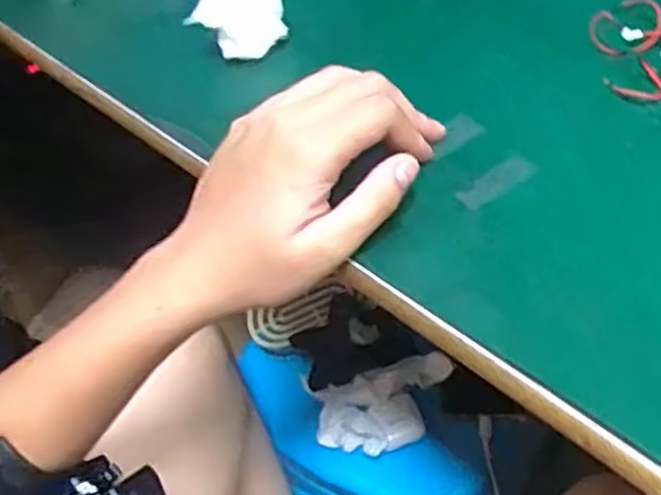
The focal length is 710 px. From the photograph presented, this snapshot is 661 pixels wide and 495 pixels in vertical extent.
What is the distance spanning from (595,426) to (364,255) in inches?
4.69

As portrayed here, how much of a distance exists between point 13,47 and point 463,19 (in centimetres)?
27.2

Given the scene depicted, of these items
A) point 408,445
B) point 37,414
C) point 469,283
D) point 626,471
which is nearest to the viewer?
point 626,471

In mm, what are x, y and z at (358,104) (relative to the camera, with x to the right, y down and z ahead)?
(13, -60, 306)

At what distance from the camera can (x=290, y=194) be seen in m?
0.290

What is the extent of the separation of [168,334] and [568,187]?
0.187 meters

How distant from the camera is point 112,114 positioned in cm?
41.7

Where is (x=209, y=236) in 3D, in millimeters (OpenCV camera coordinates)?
(-48, -4, 303)

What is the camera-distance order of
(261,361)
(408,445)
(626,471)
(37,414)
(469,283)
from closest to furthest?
(626,471), (469,283), (37,414), (408,445), (261,361)

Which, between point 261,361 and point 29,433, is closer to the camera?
point 29,433

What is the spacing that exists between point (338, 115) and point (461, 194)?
0.218 feet

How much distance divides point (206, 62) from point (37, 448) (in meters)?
0.218

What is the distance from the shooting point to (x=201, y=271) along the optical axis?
30.3 cm

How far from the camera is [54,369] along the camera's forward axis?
316 millimetres

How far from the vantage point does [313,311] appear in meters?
0.659

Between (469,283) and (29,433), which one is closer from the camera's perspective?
(469,283)

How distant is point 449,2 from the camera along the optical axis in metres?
0.429

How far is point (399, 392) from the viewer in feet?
2.001

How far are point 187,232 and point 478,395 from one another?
35.4cm

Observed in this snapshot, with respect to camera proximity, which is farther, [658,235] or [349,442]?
[349,442]

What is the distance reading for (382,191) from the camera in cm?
29.5

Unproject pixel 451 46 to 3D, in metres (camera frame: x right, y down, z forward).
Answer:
(0.069, -0.114, 0.402)

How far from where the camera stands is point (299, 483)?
0.643 metres
